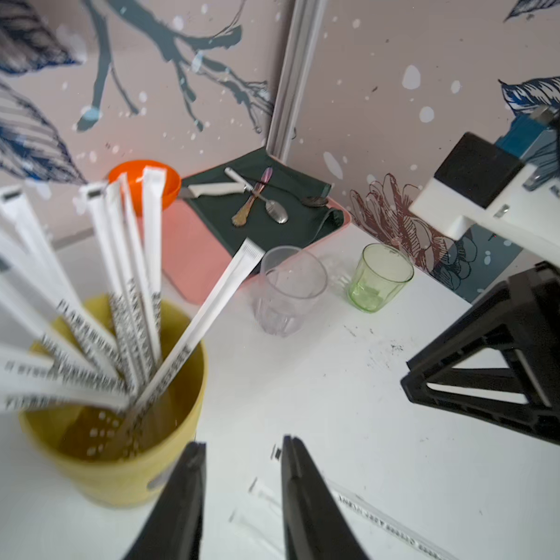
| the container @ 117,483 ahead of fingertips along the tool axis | 2.1 inches. |
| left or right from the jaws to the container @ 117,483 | Left. |
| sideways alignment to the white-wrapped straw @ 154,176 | 2.3 inches to the left. |
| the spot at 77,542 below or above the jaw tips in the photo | Below. |
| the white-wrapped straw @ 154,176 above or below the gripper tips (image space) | Above. |
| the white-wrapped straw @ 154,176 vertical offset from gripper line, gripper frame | 1.9 inches up. |
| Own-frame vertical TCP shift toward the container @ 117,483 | Down. |
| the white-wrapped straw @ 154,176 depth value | 8.3 inches. |
